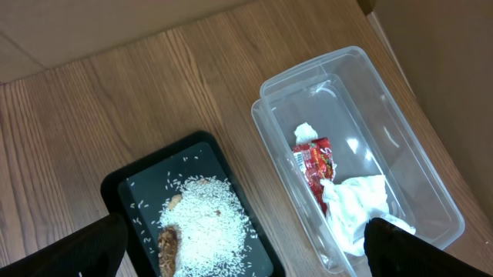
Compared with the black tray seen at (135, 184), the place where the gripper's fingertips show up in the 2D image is lower.
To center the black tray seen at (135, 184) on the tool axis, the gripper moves 181 mm left and 170 mm down.
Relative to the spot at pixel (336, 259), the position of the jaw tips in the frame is higher.
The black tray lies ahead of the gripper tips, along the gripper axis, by 259 mm.
